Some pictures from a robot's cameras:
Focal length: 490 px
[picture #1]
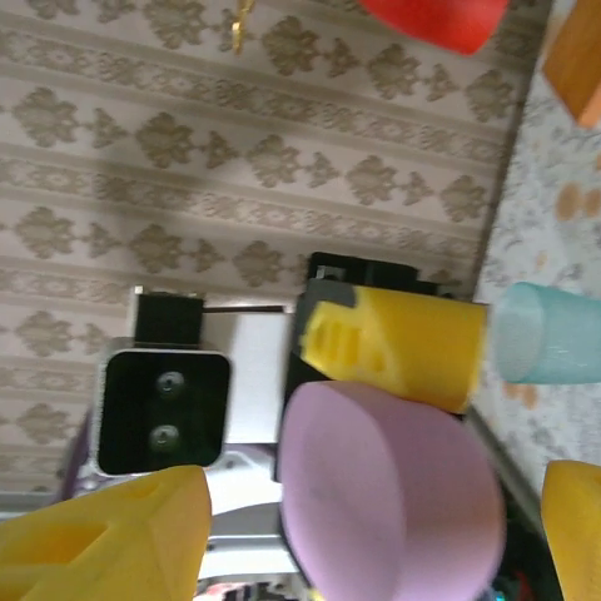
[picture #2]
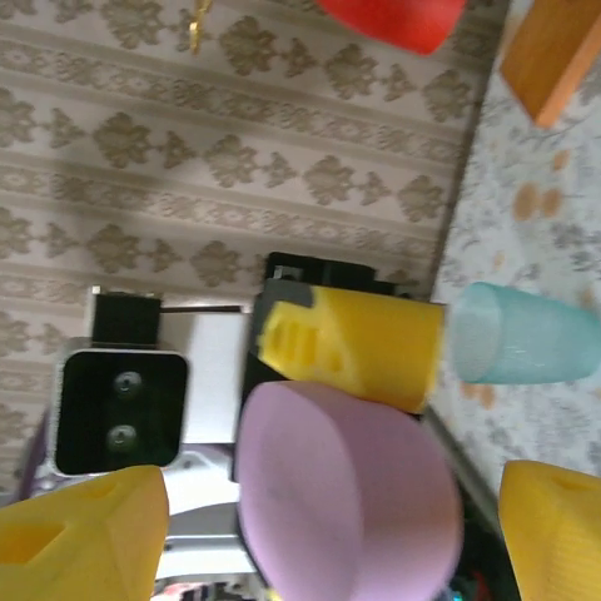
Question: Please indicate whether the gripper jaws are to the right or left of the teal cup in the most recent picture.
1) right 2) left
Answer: 2

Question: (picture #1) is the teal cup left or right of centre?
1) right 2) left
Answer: 1

